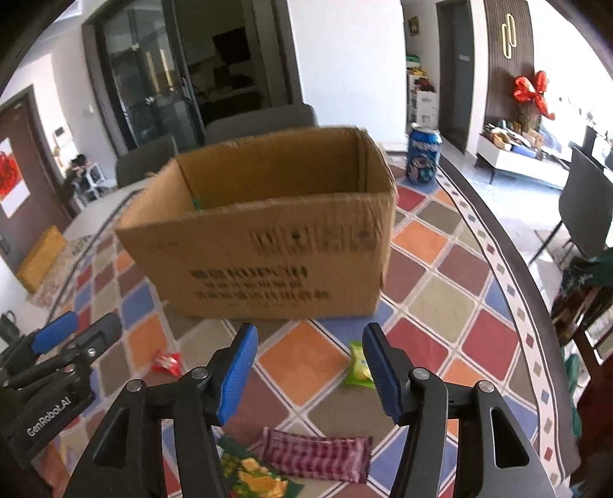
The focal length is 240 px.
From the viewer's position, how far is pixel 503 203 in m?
1.476

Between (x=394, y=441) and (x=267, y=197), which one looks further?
(x=267, y=197)

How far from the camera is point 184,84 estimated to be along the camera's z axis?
1039mm

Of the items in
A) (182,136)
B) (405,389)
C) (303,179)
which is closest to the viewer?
(405,389)

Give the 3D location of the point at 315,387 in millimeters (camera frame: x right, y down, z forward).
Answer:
(5, 115, 200)

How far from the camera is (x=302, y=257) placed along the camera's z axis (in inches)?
6.60

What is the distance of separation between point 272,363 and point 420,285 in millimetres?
189

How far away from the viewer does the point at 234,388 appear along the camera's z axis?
0.258 ft

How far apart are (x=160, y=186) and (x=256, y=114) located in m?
0.538

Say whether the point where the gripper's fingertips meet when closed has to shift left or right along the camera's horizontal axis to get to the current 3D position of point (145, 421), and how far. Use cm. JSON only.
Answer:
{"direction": "left", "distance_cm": 5.3}

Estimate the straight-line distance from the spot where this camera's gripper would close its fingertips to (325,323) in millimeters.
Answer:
119

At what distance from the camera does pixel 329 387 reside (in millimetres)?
198

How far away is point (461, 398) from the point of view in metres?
0.062

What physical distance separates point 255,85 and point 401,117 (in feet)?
7.868

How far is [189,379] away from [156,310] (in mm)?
274

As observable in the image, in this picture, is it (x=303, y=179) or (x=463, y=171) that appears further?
(x=463, y=171)

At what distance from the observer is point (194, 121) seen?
1270 millimetres

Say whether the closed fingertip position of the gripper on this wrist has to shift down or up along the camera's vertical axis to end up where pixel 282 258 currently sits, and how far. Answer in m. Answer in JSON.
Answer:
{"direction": "up", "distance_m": 0.041}

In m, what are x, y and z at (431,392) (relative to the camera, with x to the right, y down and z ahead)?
(0.041, 0.043, 0.063)

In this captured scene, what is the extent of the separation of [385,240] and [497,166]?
2.316 metres

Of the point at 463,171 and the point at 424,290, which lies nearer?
the point at 424,290

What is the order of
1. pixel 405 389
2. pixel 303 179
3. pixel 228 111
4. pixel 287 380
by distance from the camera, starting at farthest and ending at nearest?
1. pixel 228 111
2. pixel 303 179
3. pixel 287 380
4. pixel 405 389

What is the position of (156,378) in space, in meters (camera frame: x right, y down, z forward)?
(-0.181, 0.136, 0.213)

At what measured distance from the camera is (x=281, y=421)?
18.0 centimetres

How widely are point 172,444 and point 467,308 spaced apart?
1.181ft

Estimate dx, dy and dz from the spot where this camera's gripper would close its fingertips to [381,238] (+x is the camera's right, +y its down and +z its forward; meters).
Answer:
(0.047, -0.053, 0.022)

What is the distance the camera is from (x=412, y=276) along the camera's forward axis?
269 millimetres
